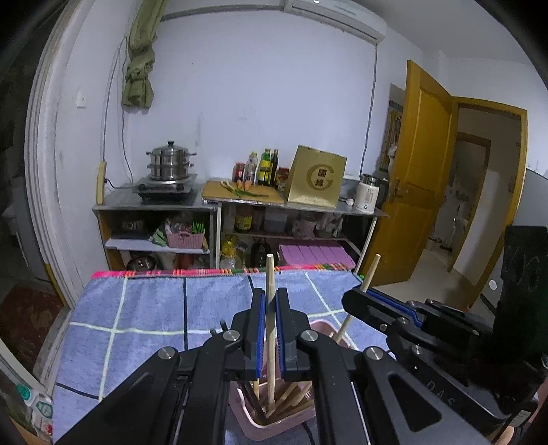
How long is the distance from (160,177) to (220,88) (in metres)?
0.739

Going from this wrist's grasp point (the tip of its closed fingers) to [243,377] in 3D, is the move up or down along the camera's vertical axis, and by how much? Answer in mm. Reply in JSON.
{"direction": "down", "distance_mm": 18}

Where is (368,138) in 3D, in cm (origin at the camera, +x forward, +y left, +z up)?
(146.6, -79.7, 83.9)

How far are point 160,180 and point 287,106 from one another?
98.1 cm

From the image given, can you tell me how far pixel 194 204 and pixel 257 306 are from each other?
1.011 meters

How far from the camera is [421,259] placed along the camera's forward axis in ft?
7.851

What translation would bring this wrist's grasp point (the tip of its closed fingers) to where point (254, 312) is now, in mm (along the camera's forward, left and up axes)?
(-35, 8, 0)

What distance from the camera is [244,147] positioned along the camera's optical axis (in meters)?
1.354

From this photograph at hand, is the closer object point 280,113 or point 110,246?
point 110,246

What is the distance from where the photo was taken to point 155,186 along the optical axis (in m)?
0.963

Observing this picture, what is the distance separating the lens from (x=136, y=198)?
0.993m

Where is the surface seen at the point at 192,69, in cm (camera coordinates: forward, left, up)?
(100.9, 53.9, 116.0)

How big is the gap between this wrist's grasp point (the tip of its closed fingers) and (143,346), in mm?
333

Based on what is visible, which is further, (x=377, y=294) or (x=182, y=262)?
(x=182, y=262)

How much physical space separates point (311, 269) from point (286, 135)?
111.8cm

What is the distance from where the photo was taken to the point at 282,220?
4.960ft

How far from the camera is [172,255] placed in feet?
4.206

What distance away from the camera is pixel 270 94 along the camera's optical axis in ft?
3.971

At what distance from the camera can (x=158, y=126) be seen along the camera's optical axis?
114.9 centimetres

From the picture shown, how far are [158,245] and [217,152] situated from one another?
28.99 inches

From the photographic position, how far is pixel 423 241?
1.669m

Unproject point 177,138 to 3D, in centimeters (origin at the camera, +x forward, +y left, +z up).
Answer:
(122.6, 64.4, 69.5)

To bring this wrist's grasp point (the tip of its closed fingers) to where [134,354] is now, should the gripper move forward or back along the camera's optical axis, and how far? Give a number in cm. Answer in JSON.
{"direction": "forward", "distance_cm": 14.7}

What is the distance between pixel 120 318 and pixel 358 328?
20.67 inches

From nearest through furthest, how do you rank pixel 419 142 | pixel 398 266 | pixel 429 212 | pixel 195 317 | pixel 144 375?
pixel 144 375 < pixel 195 317 < pixel 419 142 < pixel 429 212 < pixel 398 266

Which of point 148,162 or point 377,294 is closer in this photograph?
point 377,294

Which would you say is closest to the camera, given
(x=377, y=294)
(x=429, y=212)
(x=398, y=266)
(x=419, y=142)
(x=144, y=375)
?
(x=144, y=375)
